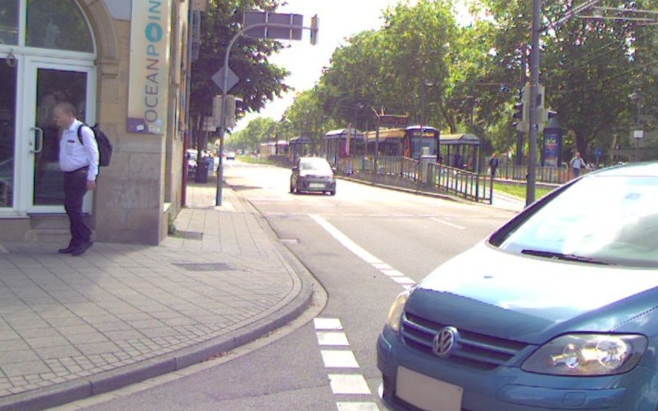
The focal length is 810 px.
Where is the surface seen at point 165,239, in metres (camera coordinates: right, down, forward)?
(-2.47, 0.49, 12.16)

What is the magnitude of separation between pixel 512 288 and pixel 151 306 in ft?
13.0

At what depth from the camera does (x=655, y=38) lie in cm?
7128

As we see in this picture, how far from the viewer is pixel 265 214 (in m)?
19.6

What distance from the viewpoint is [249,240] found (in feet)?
44.6

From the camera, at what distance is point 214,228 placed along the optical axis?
14.9 meters

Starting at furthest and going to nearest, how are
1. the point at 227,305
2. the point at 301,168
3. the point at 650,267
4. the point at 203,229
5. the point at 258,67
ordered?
the point at 258,67
the point at 301,168
the point at 203,229
the point at 227,305
the point at 650,267

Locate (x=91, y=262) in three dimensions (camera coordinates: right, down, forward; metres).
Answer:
(-2.77, 0.64, 9.37)

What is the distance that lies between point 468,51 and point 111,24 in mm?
62508

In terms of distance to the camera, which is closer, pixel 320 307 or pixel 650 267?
pixel 650 267

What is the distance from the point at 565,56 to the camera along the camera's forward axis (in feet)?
210

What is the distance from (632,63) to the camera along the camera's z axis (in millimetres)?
67373

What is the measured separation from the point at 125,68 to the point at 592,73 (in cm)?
5751

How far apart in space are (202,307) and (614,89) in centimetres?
6976

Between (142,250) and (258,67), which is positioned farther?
(258,67)

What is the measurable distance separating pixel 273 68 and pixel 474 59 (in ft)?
101

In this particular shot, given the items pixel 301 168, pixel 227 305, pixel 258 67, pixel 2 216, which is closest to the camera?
pixel 227 305

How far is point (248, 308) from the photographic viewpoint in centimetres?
757

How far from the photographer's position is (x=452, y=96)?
73249mm

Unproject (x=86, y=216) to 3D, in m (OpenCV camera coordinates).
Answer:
(-3.05, 0.13, 10.08)

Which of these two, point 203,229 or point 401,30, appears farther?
point 401,30

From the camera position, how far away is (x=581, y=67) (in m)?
64.3

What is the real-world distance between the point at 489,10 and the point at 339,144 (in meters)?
26.0
